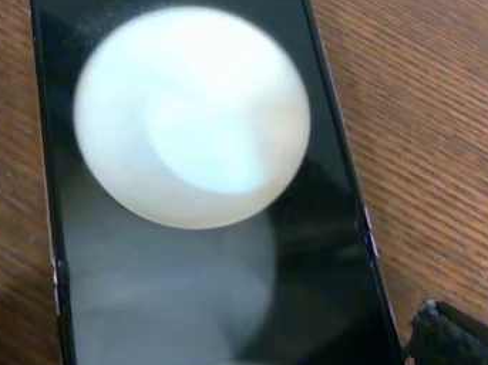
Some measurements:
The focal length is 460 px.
**my fingertips and the phone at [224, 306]: how far apart, in cm?**
roughly 0.8cm

